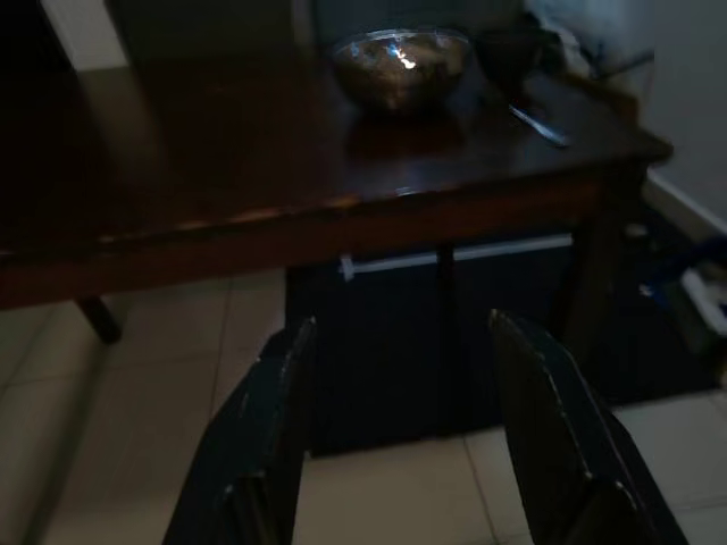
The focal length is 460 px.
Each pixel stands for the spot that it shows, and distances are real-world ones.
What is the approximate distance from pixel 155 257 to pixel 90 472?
0.720m

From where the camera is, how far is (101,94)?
0.806 metres

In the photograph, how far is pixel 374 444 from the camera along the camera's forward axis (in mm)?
900

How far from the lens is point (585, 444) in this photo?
6.9 centimetres

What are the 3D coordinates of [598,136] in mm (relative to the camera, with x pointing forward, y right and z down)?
(478, 238, -137)

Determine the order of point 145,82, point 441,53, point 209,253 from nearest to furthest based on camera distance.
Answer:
point 209,253
point 441,53
point 145,82

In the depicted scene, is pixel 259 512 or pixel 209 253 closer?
pixel 259 512

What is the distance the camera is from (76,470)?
0.901m

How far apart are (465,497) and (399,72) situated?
0.720 meters

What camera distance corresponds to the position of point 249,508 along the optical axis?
0.065 meters

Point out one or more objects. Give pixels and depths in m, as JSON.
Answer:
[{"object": "bowl", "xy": [400, 72], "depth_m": 0.498}]

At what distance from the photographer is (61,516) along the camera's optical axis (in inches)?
33.07

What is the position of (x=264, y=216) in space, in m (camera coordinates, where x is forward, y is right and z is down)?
(0.408, -0.092, -0.046)

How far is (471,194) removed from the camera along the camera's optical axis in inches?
17.08

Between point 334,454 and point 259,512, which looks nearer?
point 259,512

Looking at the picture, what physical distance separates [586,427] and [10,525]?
1123 millimetres

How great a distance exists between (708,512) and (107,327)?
1294mm

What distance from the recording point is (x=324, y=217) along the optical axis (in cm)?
41.9
